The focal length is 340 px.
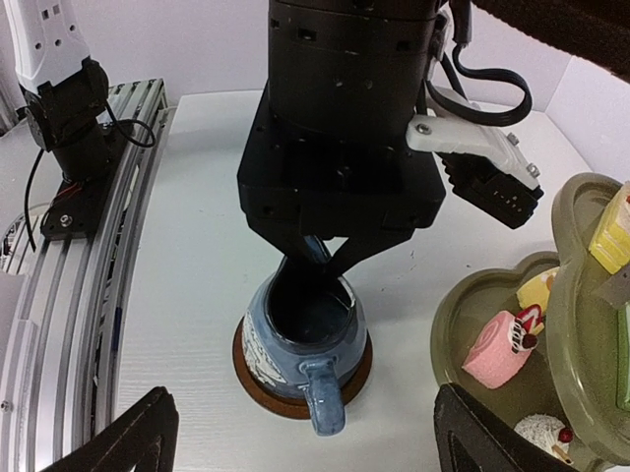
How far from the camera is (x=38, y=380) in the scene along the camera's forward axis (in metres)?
0.208

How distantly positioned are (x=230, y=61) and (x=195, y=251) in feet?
1.028

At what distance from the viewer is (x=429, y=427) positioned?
0.225 m

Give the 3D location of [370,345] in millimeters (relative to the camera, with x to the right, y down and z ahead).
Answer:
(51, 89, 262)

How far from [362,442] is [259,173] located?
0.707ft

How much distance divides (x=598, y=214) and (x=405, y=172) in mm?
198

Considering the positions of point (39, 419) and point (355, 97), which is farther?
point (39, 419)

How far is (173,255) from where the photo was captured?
1.011ft

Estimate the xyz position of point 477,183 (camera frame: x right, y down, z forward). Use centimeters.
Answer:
(7.5, -2.4, 13.6)

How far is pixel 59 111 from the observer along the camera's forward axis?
0.238m

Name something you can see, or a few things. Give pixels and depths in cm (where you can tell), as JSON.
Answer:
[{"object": "jug", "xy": [306, 335]}, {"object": "pink roll", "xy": [497, 348], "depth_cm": 22.0}]

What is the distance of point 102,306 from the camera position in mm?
268

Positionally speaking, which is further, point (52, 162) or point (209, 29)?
point (209, 29)

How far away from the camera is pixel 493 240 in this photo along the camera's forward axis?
1.121 ft

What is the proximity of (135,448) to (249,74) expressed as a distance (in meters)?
0.515

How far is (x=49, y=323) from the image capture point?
0.241m

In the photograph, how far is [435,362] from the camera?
0.829ft

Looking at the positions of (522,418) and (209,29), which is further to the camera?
(209,29)
